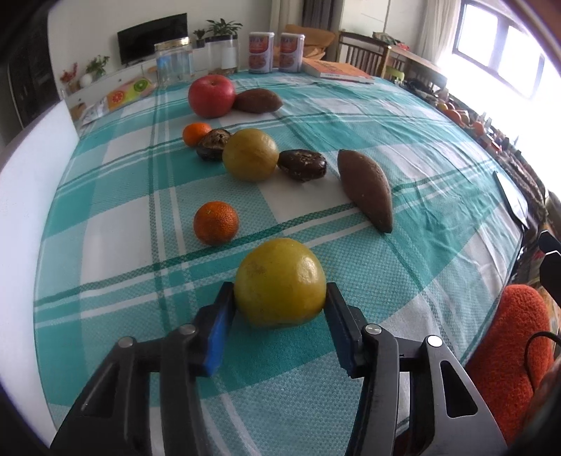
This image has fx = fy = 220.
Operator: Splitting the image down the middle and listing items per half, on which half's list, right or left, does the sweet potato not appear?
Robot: left
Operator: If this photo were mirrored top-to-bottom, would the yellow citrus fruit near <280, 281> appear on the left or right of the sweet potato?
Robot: left
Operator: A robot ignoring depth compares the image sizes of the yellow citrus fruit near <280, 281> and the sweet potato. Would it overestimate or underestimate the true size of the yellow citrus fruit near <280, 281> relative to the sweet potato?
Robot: overestimate
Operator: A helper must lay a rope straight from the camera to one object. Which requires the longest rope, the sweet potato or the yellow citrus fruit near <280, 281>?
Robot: the sweet potato
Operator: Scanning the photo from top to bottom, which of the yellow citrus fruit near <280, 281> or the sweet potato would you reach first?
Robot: the sweet potato
